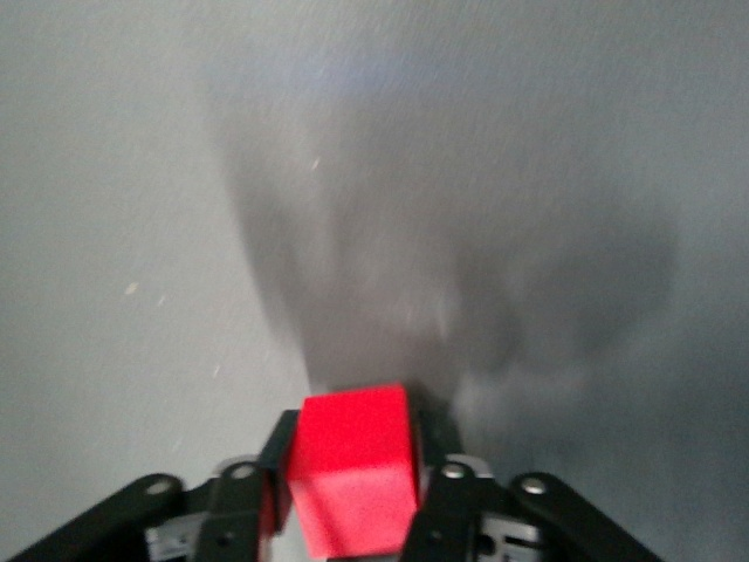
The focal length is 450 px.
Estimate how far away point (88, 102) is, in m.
0.15
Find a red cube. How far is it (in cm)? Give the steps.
Position in the image: (352, 473)
Edge pixels: (288, 480), (414, 466)
Apparent size = sqrt((414 - 288)**2 + (480 - 466)**2) = 127 px
True size ~ 3.4 cm
Distance from the camera = focal length * true size / apparent size = 450 * 3.4 / 127 = 12.0 cm
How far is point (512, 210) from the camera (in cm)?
14.0
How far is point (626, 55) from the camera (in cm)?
12.3
